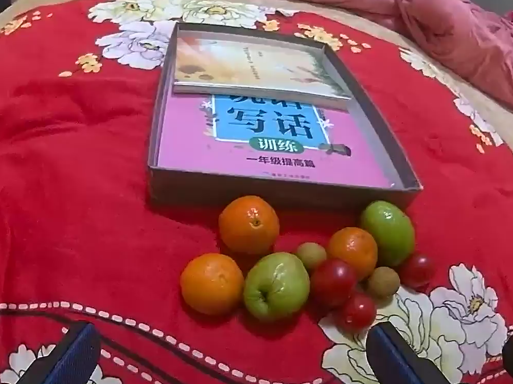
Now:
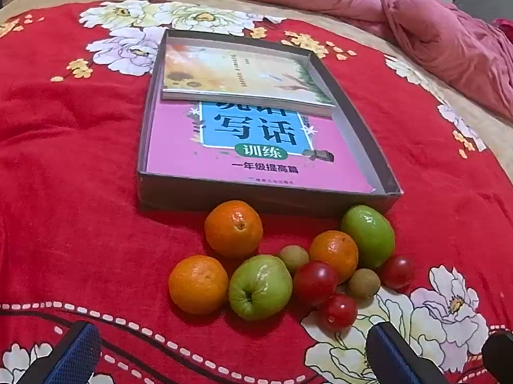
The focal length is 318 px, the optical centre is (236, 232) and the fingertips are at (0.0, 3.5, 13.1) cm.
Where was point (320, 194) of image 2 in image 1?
[338, 189]
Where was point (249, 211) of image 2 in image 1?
[265, 206]
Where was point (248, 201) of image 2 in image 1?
[263, 197]
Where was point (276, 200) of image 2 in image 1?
[292, 195]
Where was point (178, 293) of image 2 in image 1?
[191, 292]
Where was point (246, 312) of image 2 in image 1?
[261, 313]
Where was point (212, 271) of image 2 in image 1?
[226, 270]
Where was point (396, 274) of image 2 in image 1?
[416, 272]
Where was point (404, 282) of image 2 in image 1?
[423, 281]
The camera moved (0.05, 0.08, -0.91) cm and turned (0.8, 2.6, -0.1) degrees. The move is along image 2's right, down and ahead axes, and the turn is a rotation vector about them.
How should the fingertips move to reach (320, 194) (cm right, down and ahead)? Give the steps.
In image 1: (338, 189)
Lens distortion: small
Without the rotation = (338, 189) rotated by (-0.8, -2.6, 0.1) degrees = (322, 194)
Disparity in x = 322 - 320 = 2 px, too small to triangulate
Depth ≈ 23.9 cm
Right of the camera ≈ 6.5 cm
Down from the camera ≈ -3.0 cm
From the fingertips = (right, down, depth) - fingertips = (6.5, -3.0, 23.9) - (0.0, 3.5, 13.1) = (6.5, -6.5, 10.8) cm
Would the fingertips close on that exact spot? no
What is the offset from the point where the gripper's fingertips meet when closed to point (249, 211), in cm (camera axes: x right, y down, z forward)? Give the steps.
In image 1: (265, 206)
Lens distortion: small
Without the rotation = (265, 206) rotated by (-0.8, -2.6, 0.1) degrees = (251, 211)
Disparity in x = 251 - 249 = 2 px, too small to triangulate
Depth ≈ 22.0 cm
Right of the camera = (x - centre x) * depth / focal length = (249 - 236) * 22.0 / 318 = 0.9 cm
Down from the camera = (y - centre y) * depth / focal length = (211 - 232) * 22.0 / 318 = -1.5 cm
From the fingertips = (right, down, depth) - fingertips = (0.9, -1.5, 22.0) - (0.0, 3.5, 13.1) = (0.9, -5.0, 8.9) cm
Would the fingertips close on that exact spot? no
